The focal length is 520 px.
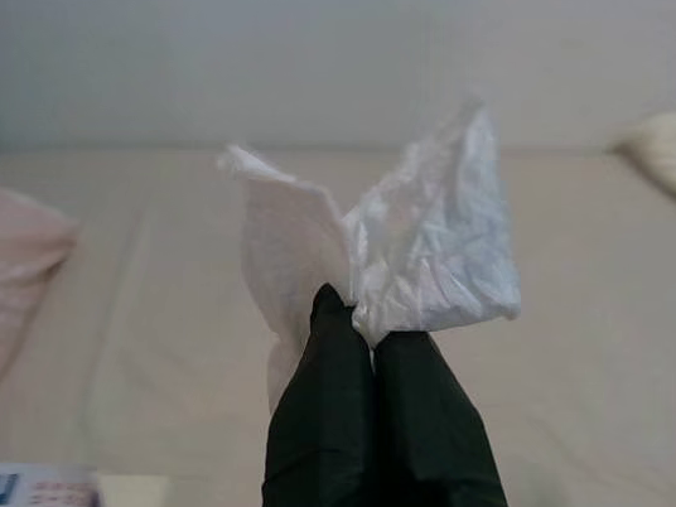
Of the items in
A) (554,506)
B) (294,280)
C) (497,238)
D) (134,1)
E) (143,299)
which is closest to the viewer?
(497,238)

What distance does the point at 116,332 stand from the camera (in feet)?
2.022

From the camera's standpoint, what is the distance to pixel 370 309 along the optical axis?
81mm

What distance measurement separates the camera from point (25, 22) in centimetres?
83.0

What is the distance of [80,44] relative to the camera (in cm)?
85.5

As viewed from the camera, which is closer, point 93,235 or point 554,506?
point 554,506

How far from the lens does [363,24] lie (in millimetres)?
864

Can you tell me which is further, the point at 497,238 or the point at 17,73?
the point at 17,73

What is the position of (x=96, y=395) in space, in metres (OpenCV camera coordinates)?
(-0.259, 0.152, 0.546)

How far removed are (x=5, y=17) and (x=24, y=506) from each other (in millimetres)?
777

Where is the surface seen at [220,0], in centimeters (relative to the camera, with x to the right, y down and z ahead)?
(-19.5, -41.8, 83.1)

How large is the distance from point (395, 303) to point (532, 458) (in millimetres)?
491

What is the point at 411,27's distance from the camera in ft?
2.853

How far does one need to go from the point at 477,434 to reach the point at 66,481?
49.9cm

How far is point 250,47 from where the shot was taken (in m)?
0.875

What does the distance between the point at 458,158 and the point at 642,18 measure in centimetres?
100.7

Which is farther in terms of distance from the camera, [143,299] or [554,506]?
[143,299]

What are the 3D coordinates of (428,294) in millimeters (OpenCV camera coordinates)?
(14, 7, 83)

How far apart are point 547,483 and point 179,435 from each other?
35.2cm

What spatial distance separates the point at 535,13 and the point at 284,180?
923mm

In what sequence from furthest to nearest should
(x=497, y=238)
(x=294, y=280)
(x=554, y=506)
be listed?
(x=554, y=506) > (x=294, y=280) > (x=497, y=238)

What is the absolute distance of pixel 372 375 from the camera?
7.3 centimetres

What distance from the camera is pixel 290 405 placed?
6.8 centimetres
